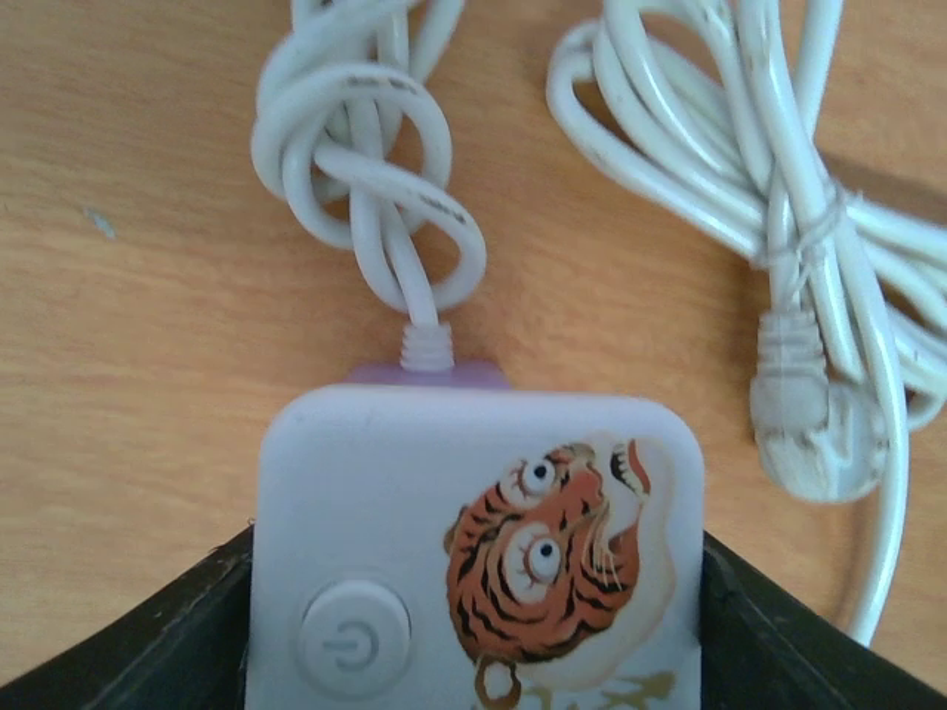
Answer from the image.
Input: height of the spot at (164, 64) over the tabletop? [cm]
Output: 0.0 centimetres
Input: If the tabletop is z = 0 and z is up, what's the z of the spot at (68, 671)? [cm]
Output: 11.1 centimetres
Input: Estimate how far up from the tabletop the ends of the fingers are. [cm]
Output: 7.6 centimetres
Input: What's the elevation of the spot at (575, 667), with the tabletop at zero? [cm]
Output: 10.3 centimetres
